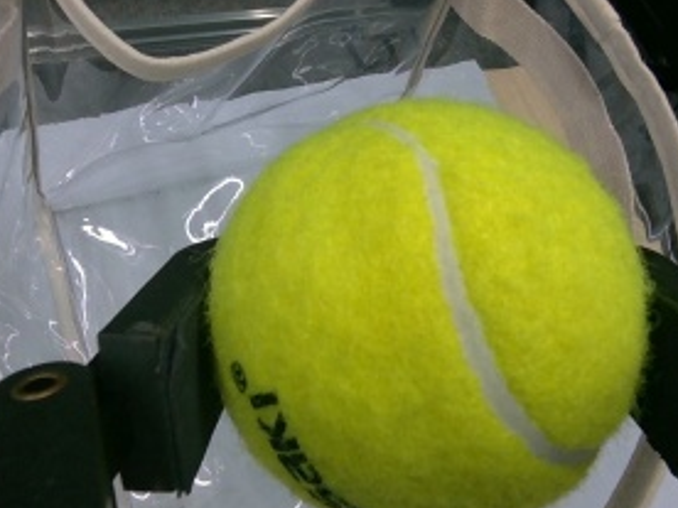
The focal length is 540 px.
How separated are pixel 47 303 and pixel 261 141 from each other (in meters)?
0.17

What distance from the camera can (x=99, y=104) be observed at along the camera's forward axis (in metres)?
0.36

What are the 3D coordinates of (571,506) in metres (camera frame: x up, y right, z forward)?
(-0.157, 0.144, 0.327)

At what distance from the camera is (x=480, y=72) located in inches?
17.84

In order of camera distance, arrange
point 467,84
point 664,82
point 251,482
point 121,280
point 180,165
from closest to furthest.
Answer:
point 251,482 < point 121,280 < point 180,165 < point 467,84 < point 664,82

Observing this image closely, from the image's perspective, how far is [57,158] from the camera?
35.6cm

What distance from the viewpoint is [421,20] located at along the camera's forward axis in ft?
0.91

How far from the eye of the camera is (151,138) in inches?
14.50

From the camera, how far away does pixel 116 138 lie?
0.36 meters

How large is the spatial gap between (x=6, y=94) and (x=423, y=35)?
20.0 cm

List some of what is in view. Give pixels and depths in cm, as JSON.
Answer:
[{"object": "yellow tennis ball", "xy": [428, 312], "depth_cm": 5.4}]

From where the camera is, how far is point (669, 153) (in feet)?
0.57

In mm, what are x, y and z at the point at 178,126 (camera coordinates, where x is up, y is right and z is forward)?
(89, -111, 373)

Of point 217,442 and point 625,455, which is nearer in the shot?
point 217,442

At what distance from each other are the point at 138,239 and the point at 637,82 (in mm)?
294

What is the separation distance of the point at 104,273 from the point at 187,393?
294 mm

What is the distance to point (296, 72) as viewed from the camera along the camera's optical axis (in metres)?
0.39

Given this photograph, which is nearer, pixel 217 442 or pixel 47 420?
pixel 47 420
